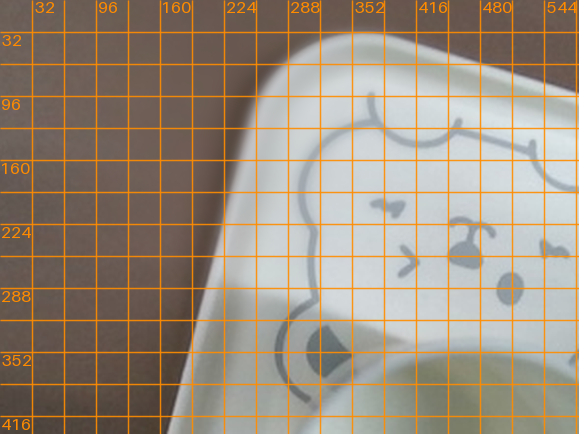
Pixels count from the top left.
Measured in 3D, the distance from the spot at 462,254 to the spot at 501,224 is 1.5 cm.
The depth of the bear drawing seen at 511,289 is 21.7 cm.
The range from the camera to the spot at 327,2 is 22.2 cm.
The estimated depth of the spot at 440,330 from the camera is 21.5 cm.
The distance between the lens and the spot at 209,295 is 20.6 cm.
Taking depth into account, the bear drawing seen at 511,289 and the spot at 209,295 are 8.7 cm apart.
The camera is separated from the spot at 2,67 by 21.4 cm.
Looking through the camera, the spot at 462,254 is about 21.7 cm away.
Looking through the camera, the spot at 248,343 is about 21.1 cm away.
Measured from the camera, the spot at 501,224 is 21.8 cm away.
